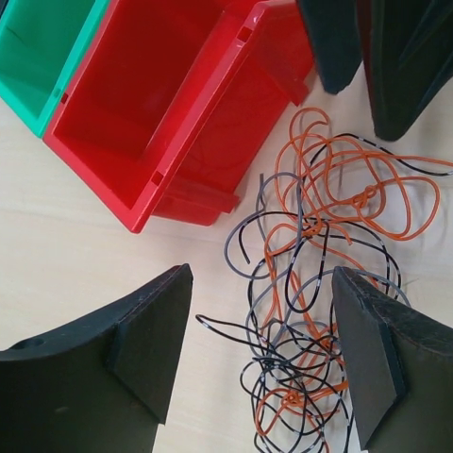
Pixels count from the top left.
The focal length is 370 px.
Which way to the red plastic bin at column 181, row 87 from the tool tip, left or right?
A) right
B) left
B

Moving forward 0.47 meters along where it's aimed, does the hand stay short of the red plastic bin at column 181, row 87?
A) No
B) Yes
A

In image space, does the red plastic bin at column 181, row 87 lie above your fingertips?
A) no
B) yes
B

